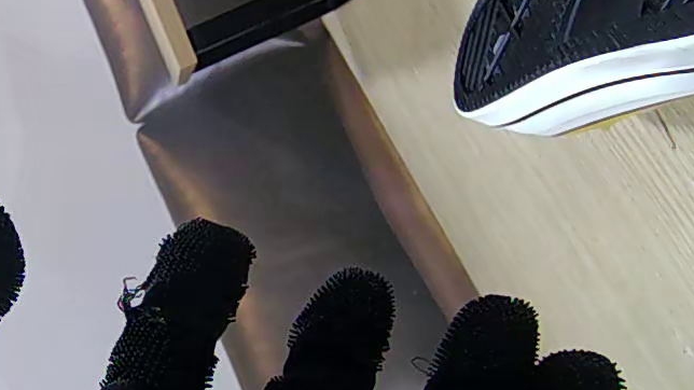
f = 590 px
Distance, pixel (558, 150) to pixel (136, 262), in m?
0.344 metres.
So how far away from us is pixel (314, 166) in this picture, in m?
0.548 metres.
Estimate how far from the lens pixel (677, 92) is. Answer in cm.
17.5 centimetres.
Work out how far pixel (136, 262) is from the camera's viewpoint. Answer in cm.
50.2 centimetres.
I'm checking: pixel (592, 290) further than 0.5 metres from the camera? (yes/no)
No.
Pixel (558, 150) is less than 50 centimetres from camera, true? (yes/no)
Yes.
